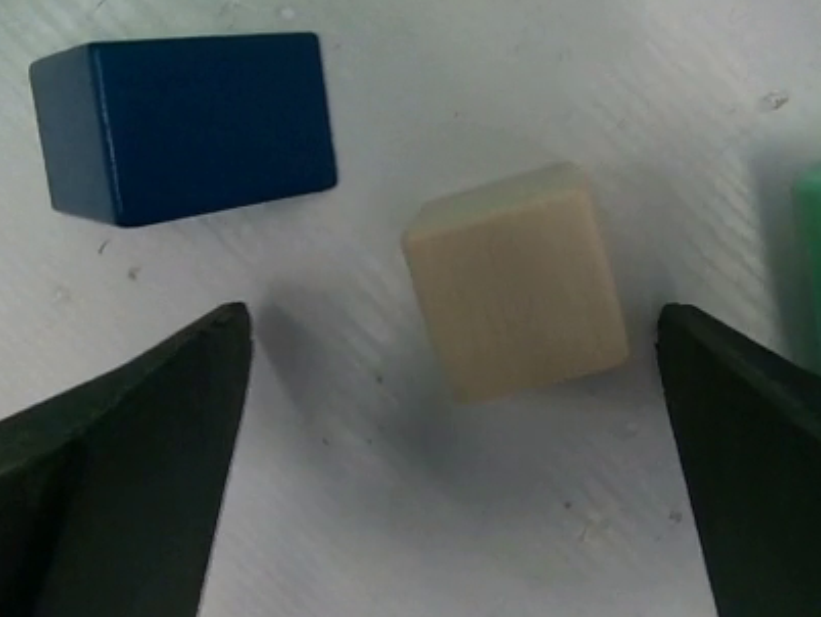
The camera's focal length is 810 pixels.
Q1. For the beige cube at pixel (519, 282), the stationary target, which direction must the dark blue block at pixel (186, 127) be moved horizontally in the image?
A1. right

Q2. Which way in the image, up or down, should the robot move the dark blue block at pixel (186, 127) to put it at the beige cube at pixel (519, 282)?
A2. down

